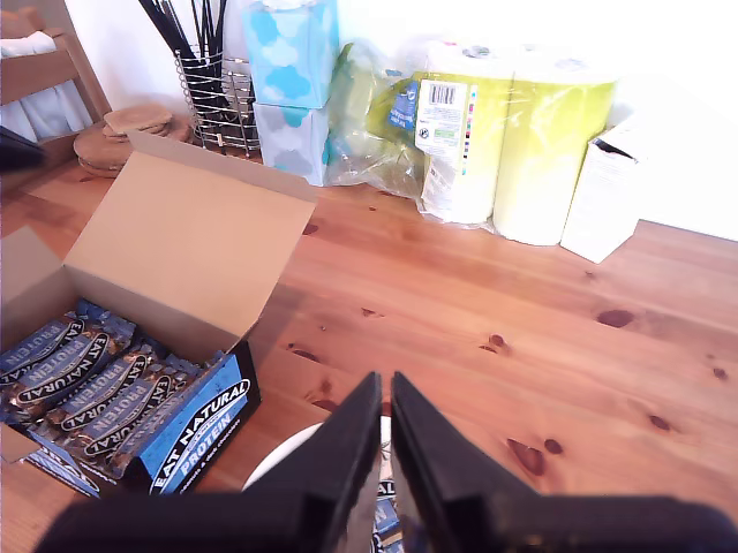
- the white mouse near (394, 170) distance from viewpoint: White mouse not found.
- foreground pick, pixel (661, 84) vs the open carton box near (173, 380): The open carton box near (173, 380).
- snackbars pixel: (87, 375)
